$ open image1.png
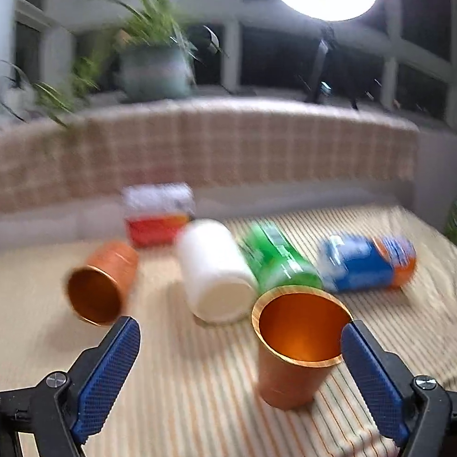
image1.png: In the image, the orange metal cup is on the left.
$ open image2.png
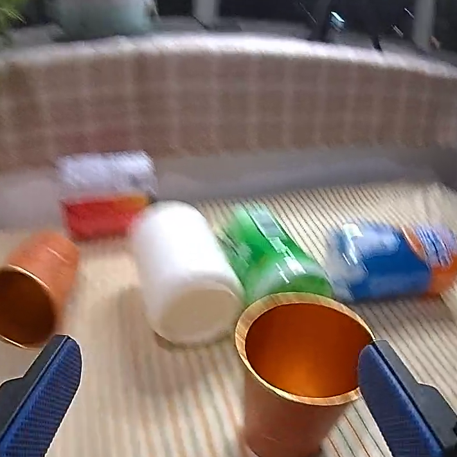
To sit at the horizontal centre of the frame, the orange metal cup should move right.
